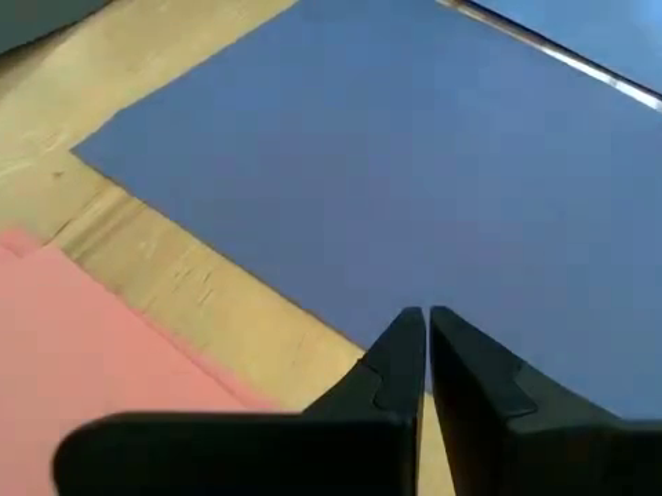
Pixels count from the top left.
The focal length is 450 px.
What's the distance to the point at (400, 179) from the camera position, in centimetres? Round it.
About 21 centimetres

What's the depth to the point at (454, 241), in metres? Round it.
About 0.20 metres

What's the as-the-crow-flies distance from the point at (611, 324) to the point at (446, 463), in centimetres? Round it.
About 15 centimetres

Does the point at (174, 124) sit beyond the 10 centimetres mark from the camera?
Yes

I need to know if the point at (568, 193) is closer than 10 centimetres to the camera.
No

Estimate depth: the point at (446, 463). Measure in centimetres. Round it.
About 7 centimetres

